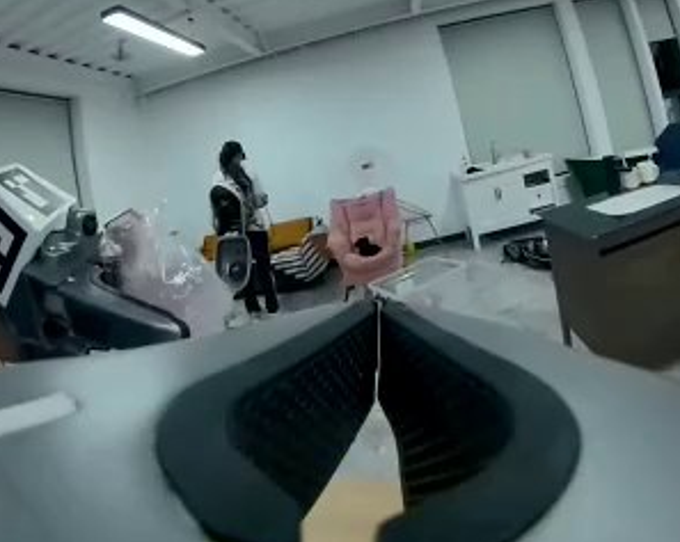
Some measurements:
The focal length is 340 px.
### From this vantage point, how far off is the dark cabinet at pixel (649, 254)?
98 centimeters.

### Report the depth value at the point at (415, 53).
324 centimeters.

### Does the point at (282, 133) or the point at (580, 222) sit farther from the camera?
The point at (282, 133).

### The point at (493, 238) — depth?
349 centimeters.

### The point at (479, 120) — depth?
345 centimeters.

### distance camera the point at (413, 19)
311 centimeters.

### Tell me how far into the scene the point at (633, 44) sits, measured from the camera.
277 centimeters.

